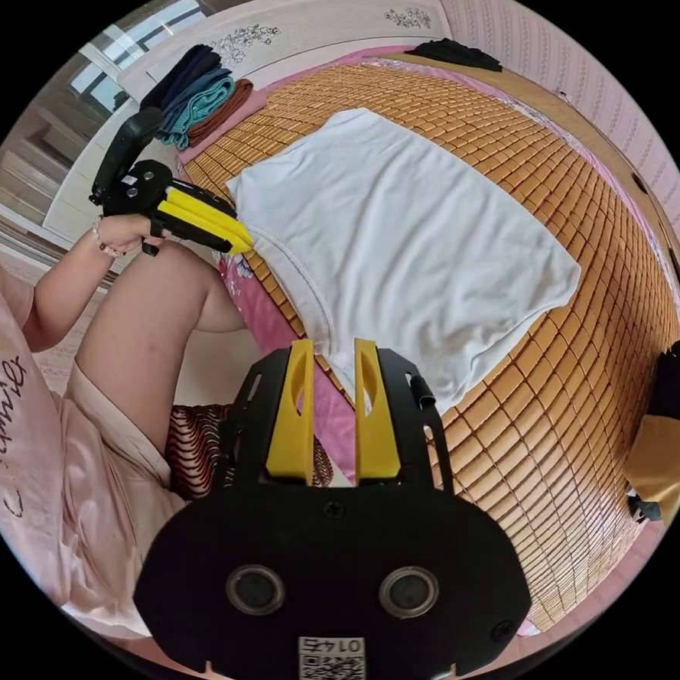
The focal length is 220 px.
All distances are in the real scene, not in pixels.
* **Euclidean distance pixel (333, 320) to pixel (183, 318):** 30.9 cm
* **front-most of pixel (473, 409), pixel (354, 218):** Pixel (473, 409)
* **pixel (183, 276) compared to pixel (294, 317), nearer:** Pixel (294, 317)
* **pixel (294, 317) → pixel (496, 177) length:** 38.5 cm
